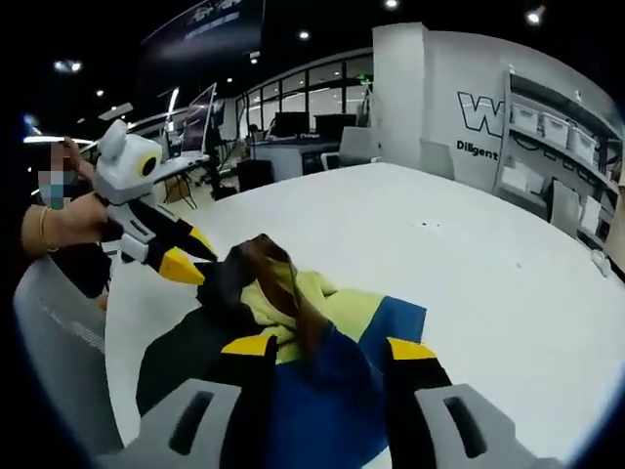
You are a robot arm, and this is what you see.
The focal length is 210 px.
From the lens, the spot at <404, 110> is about 205 centimetres away.
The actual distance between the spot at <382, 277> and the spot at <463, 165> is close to 233 centimetres.
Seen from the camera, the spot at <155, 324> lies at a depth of 21 centimetres.
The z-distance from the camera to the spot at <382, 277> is 32 centimetres.
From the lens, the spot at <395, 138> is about 225 centimetres away.
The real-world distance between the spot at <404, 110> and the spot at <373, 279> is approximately 262 centimetres.
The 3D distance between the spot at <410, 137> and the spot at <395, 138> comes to 19 centimetres.
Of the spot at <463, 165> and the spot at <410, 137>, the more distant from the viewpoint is the spot at <410, 137>.
